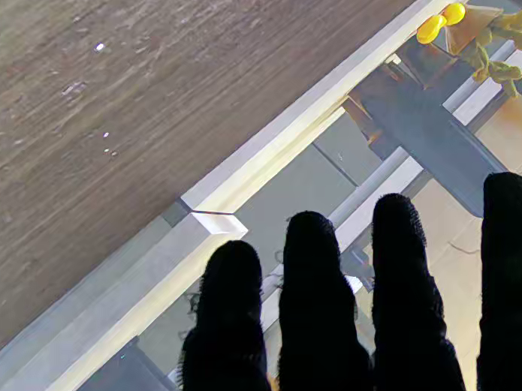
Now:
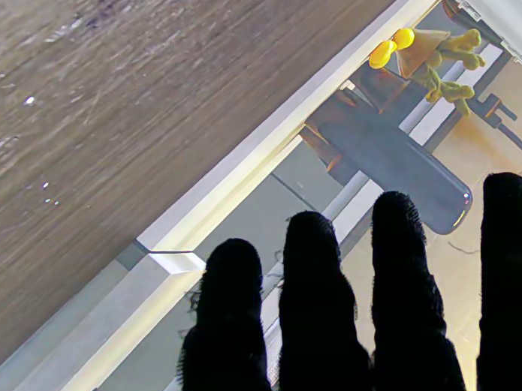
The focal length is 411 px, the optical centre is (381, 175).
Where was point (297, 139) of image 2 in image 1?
[339, 110]
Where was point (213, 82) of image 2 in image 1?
[266, 45]
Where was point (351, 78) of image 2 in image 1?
[397, 52]
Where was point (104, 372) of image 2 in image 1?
[145, 321]
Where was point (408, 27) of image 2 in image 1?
[460, 2]
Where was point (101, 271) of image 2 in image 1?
[146, 225]
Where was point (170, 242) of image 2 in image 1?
[212, 203]
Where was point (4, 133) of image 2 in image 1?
[73, 78]
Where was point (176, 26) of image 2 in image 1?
out of view
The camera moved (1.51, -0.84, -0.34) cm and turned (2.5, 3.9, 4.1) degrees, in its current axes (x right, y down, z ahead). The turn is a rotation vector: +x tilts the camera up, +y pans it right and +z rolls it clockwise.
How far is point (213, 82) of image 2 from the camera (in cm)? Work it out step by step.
Same point in image 1: (266, 45)
Lens distortion: small
Corrected for the turn = (266, 45) rotated by (-2.5, -3.9, -4.1) degrees = (228, 71)
Parallax in x = 228 - 213 = 15 px
Pixels from centre = 228 - 381 = -153 px
Depth = (focal length · move right - pixels from centre · move ahead) / parallax = (411 · 1.51 - (-153) · (-0.34)) / 15 = (620.61 - 52.02) / 15 = 568.59 / 15 = 37.9 cm
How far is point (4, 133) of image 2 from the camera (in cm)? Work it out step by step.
Same point in image 1: (73, 78)
Lens distortion: too large to triangulate
Depth by eye ≈ 21.3 cm
